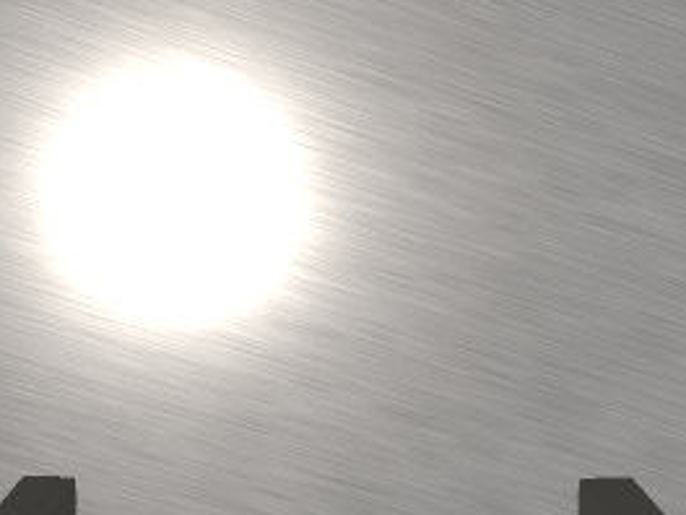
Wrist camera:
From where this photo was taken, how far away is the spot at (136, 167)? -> 23.4 centimeters, roughly.
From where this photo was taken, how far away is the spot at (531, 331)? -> 24.9 centimeters, roughly.
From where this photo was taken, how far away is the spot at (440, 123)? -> 23.8 centimeters, roughly.
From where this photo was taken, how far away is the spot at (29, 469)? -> 24.4 centimeters, roughly.
